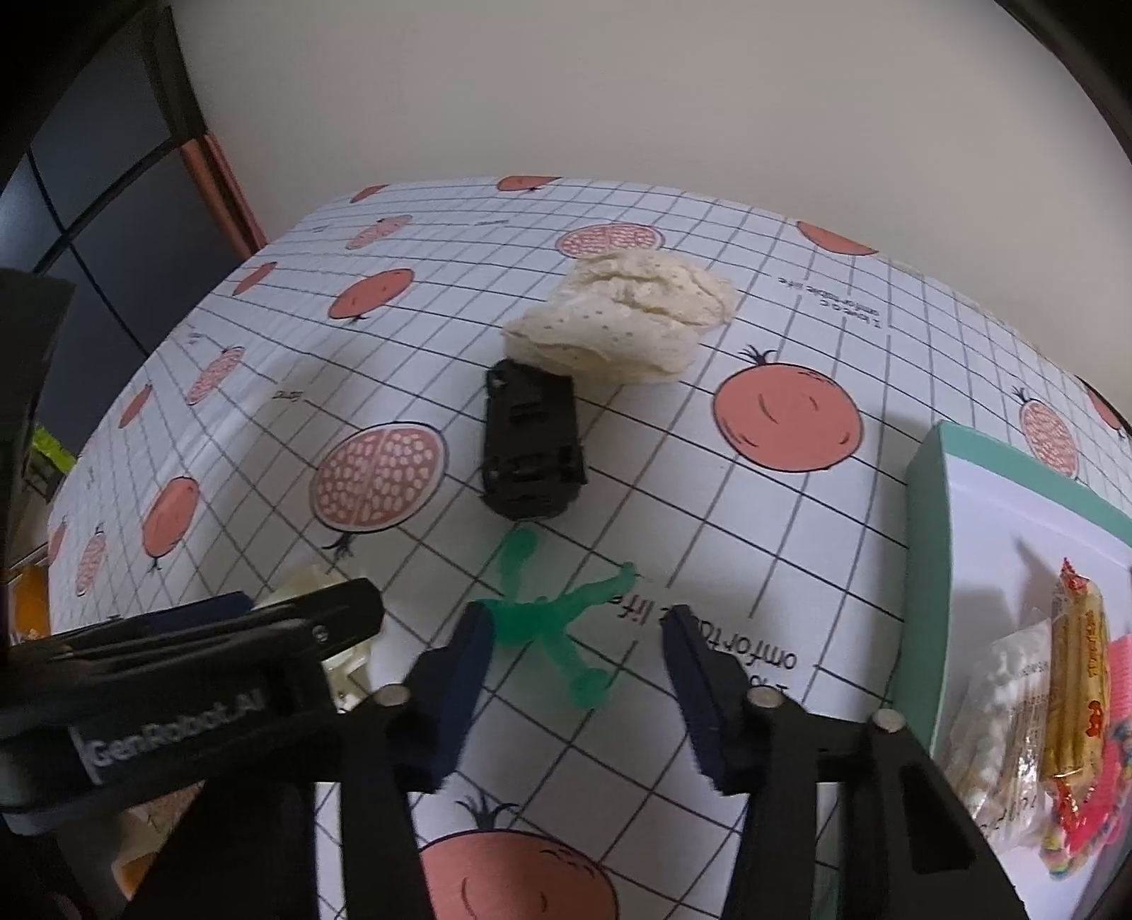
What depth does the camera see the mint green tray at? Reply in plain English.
It's roughly 11.2 cm from the lens.

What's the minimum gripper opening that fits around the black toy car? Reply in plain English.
Around 3.4 cm, I'd say.

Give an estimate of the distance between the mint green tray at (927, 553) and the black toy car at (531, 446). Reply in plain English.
Roughly 14.3 cm in a straight line.

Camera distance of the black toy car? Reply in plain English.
Looks like 14.4 cm.

